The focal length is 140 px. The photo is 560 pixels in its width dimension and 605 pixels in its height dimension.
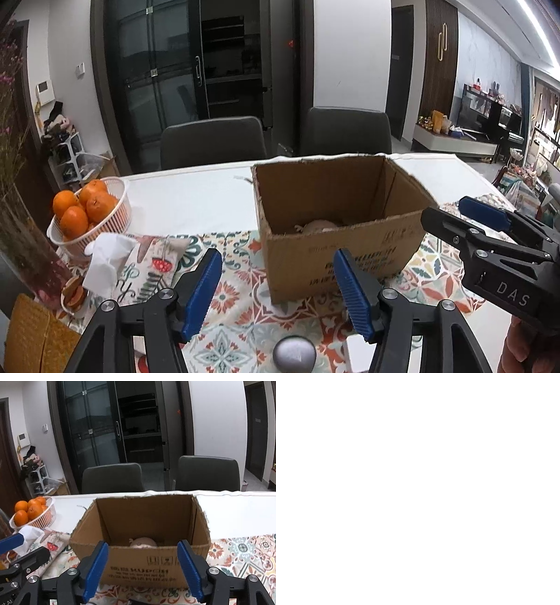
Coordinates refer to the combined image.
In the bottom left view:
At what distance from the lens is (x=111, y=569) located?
22.9 centimetres

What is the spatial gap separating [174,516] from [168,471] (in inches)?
56.52

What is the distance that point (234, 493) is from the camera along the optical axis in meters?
0.541

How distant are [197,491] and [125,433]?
305.7 cm

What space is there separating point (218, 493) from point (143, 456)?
289.0 centimetres

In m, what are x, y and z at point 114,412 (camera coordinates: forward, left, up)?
(1.325, 0.245, 0.844)

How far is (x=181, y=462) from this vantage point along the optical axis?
0.760 m

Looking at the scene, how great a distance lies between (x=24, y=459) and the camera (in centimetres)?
149.3

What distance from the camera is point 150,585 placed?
248 millimetres

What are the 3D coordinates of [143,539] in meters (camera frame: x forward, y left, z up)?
(0.352, -0.013, -0.117)

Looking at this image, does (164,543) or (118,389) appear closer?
(164,543)

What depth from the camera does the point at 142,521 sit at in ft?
1.125

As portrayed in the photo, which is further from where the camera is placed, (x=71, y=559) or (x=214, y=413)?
(x=214, y=413)

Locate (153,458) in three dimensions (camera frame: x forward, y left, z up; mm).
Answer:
(3298, -361, 804)

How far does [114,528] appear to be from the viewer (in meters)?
0.370

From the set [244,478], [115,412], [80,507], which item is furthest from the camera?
[244,478]

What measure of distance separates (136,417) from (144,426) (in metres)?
0.289

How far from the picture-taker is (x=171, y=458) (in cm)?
159.6

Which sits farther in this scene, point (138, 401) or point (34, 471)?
point (138, 401)

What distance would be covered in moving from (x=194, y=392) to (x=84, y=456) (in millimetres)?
1409

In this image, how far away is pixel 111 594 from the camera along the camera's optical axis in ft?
0.834

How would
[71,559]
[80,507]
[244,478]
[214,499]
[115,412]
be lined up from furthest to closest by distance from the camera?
[244,478]
[115,412]
[80,507]
[214,499]
[71,559]

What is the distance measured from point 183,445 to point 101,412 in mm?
969
